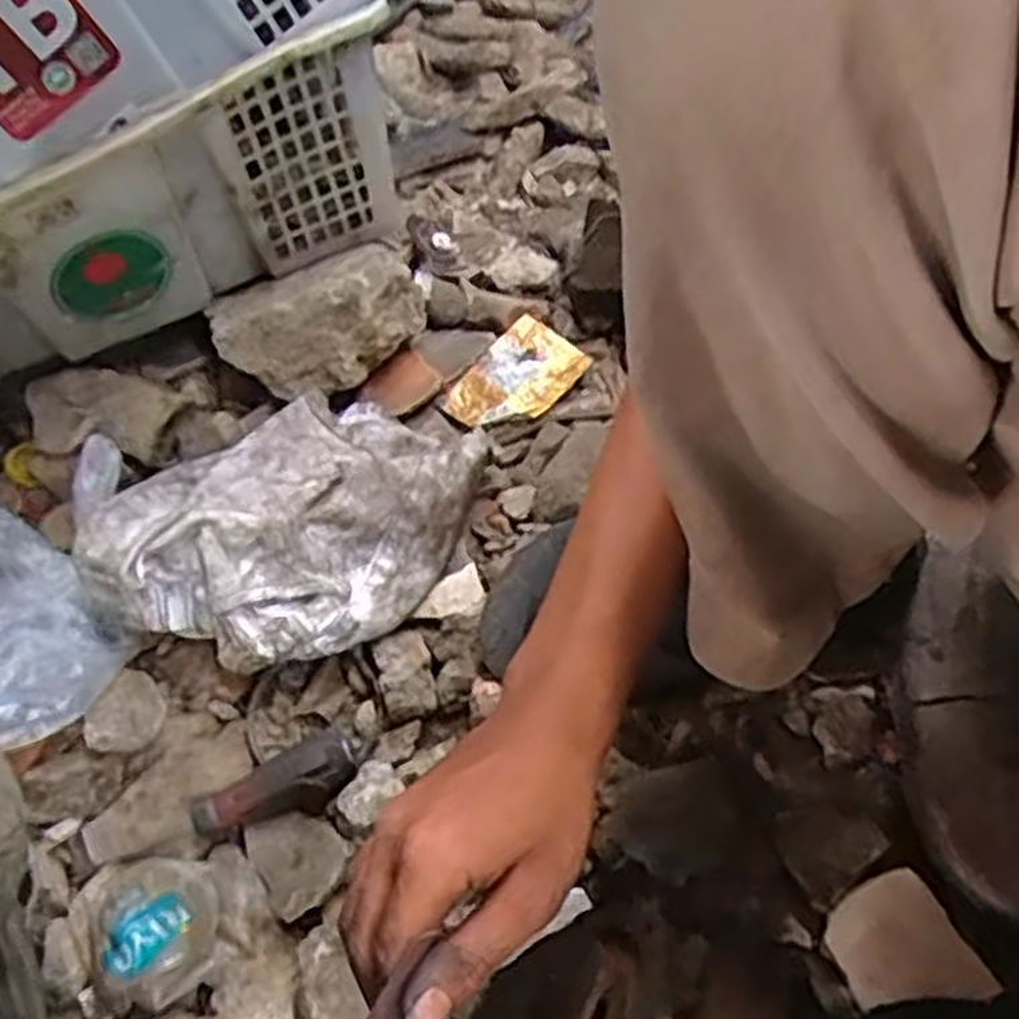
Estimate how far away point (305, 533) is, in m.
0.590
